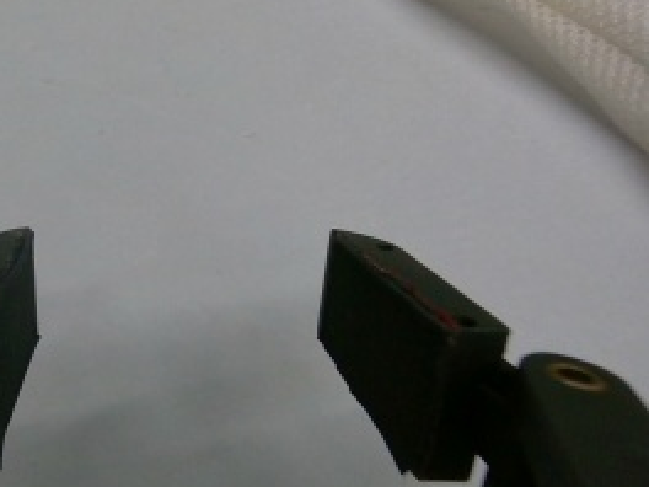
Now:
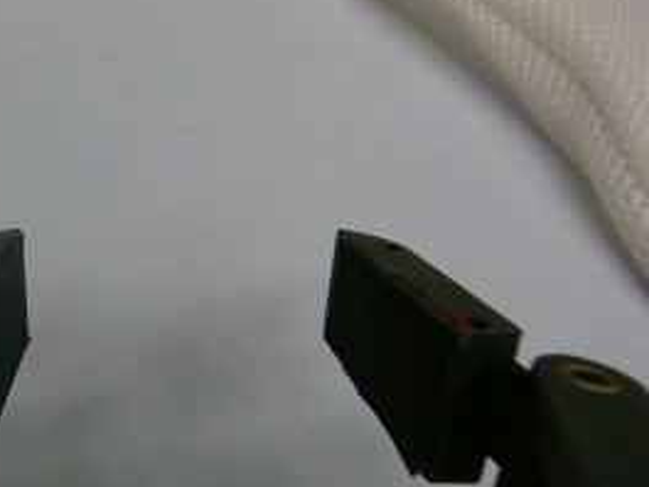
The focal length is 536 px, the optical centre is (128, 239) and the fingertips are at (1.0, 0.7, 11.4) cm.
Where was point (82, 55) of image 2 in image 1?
[143, 68]
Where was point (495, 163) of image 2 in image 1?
[567, 162]
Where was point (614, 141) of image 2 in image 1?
out of view
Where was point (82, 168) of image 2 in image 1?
[141, 174]
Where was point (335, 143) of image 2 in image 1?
[397, 146]
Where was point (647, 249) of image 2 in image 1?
out of view
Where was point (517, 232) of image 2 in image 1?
[593, 230]
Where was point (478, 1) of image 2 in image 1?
[543, 2]
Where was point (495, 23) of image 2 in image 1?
[562, 23]
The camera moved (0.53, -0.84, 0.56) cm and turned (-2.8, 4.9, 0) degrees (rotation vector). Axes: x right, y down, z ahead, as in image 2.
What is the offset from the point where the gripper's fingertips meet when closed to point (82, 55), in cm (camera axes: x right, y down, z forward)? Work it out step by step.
Same point in image 1: (143, 68)
Lens distortion: small
With the camera's turn undone = (143, 68) rotated by (2.8, -4.9, 0) degrees = (97, 38)
Shift in y = 38 − 55 = -17 px
Pixels from centre = 38 − 239 = -201 px
Depth = (focal length × move down − pixels from centre × move ahead) ÷ shift = (536 × (-0.84) − (-201) × 0.56) ÷ (-17) = (-450.24 − (-112.56)) ÷ (-17) = -337.68 ÷ (-17) = 19.9 cm
Right of the camera = (x − centre x) × depth ÷ focal length = (82 − 128) × 19.9 ÷ 536 = -1.7 cm
Down from the camera = (y − centre y) × depth ÷ focal length = (55 − 239) × 19.9 ÷ 536 = -6.8 cm
From the fingertips = (right, down, depth) − fingertips = (-1.7, -6.8, 19.9) − (1.0, 0.7, 11.4) = (-2.7, -7.5, 8.5) cm
Would the fingertips close on that exact spot? no
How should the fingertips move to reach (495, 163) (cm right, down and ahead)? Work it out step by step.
Same point in image 1: (567, 162)
Lens distortion: small
With the camera's turn undone = (567, 162) rotated by (2.8, -4.9, 0) degrees = (498, 141)
Shift in y = 141 − 163 = -22 px
Pixels from centre = 141 − 239 = -98 px
Depth = (focal length × move down − pixels from centre × move ahead) ÷ shift = (536 × (-0.84) − (-98) × 0.56) ÷ (-22) = (-450.24 − (-54.88)) ÷ (-22) = -395.36 ÷ (-22) = 18.0 cm
Right of the camera ≈ 12.5 cm
Down from the camera ≈ -2.6 cm
From the fingertips = (right, down, depth) − fingertips = (12.5, -2.6, 18.0) − (1.0, 0.7, 11.4) = (11.5, -3.3, 6.6) cm
Would the fingertips close on that exact spot? no
